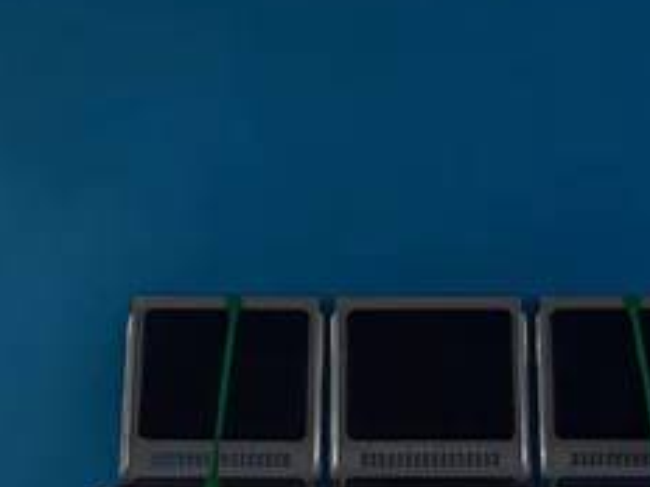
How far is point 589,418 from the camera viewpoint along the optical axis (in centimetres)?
393

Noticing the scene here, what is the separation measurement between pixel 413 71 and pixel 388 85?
9 cm

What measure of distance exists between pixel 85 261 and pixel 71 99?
1.62 ft

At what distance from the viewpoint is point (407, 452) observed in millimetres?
3952

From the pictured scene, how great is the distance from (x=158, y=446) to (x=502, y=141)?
137 centimetres

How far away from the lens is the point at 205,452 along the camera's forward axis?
3.98m

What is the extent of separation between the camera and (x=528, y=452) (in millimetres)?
3961

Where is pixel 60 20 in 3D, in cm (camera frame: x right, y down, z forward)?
(-79, -67, 421)

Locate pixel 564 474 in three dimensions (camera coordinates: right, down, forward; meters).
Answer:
(0.69, 0.67, 3.86)

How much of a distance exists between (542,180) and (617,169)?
24cm

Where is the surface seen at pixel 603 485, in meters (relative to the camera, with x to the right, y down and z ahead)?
(0.78, 0.68, 3.72)

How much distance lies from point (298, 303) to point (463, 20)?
1.00m

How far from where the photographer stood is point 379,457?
13.0ft

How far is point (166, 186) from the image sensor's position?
420cm

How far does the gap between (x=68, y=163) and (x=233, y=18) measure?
0.67 meters

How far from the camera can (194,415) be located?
4020 mm

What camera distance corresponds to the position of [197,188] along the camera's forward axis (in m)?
4.20

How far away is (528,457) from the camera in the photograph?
3953 mm
